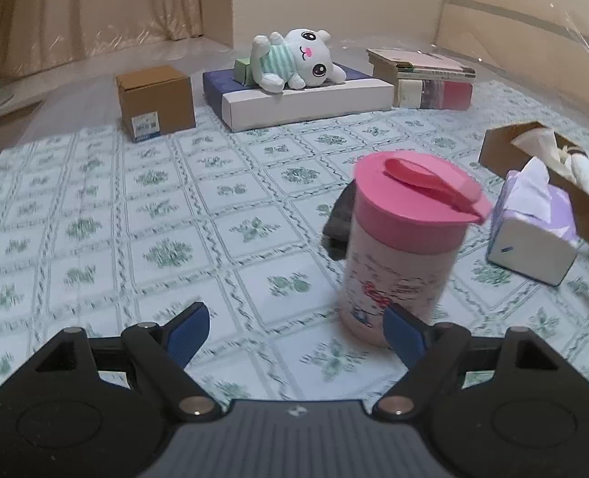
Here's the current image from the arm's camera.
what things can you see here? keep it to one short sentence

there's a pink-lidded container, a small brown box, a plush toy on a flat box, a tissue pack, an open cardboard box and a few other boxes.

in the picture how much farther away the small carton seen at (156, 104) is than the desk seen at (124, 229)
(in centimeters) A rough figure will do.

17

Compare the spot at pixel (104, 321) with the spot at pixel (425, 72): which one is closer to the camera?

spot at pixel (104, 321)

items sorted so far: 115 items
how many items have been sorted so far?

115 items have been sorted so far.

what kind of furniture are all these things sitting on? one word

table

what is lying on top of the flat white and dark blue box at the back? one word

plushie

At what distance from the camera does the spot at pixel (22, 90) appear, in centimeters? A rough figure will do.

114

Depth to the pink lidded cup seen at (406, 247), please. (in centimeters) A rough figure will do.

20

